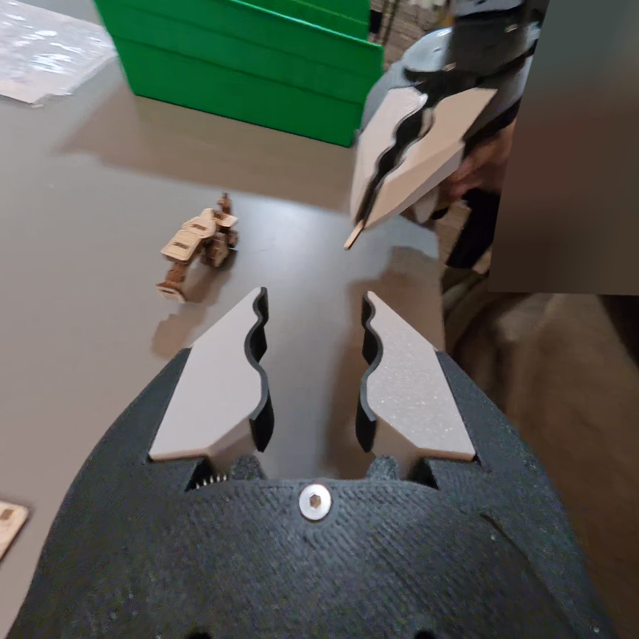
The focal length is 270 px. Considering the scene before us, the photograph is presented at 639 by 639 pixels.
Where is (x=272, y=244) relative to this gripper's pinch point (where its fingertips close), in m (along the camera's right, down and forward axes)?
(-0.042, -0.054, 0.090)

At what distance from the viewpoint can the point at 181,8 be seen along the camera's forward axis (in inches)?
9.65

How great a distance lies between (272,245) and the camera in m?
0.241

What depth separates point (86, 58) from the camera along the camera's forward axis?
0.325 m

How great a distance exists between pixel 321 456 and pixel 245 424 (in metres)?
0.113

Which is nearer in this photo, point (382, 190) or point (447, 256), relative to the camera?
point (382, 190)

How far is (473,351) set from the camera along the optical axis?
223 millimetres

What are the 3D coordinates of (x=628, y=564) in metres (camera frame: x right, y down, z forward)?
(0.149, 0.118, 0.129)

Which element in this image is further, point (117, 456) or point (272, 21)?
point (272, 21)

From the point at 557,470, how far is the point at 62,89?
1.790ft

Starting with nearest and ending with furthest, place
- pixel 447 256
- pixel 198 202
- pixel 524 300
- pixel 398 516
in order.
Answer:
1. pixel 398 516
2. pixel 524 300
3. pixel 198 202
4. pixel 447 256

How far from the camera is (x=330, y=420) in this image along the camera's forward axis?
175 mm

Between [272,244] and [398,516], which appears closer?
[398,516]

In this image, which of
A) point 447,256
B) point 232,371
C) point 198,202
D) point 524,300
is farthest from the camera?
point 447,256

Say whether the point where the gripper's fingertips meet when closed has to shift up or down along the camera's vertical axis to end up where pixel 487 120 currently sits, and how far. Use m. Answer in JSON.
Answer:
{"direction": "up", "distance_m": 0.089}

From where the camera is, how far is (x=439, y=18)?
10.435 feet

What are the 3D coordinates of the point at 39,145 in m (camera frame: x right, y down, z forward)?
(-0.252, -0.157, 0.241)

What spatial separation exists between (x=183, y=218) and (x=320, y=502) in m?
0.251

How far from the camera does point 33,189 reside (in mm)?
217

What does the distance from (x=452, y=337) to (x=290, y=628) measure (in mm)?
247

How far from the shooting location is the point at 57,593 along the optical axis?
0.140 ft

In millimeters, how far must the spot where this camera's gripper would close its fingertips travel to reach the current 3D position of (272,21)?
283

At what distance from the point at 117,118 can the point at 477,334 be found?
0.420m

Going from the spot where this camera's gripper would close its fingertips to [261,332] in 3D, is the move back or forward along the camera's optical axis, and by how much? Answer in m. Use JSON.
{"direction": "back", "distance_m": 0.048}

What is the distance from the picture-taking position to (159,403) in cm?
7.3

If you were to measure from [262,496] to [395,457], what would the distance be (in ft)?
0.114

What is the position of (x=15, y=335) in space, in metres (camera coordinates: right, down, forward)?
(-0.183, 0.010, 0.161)
